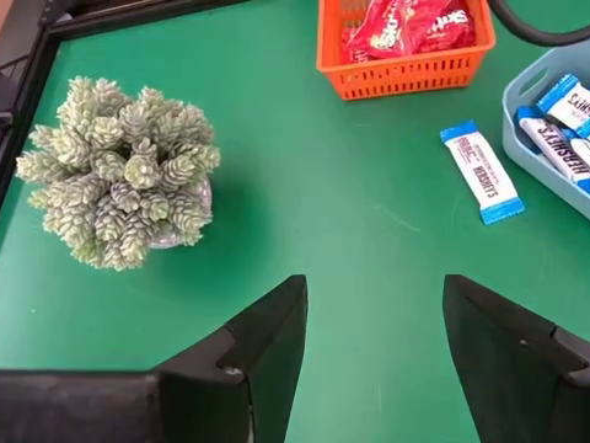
To drag the teal tray at (553, 175) away from the centre of the photo, which way should it be pulled, right or left? Answer in JSON.
Answer:
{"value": "right"}
To slide the blue-and-white candy at (481, 171) to the horizontal centre of the photo, which way should it move, left or right? Answer in JSON.
Answer:
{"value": "left"}
